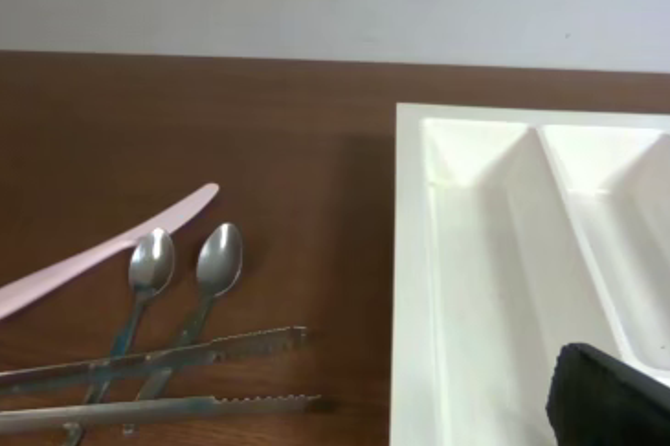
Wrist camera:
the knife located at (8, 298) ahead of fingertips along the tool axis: 8 inches
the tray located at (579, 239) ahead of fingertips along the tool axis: 7 inches
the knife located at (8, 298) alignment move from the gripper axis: 6 inches to the left; 6 inches down
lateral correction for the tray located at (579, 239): right
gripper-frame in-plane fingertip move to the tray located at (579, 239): 6 inches to the right; 4 inches down
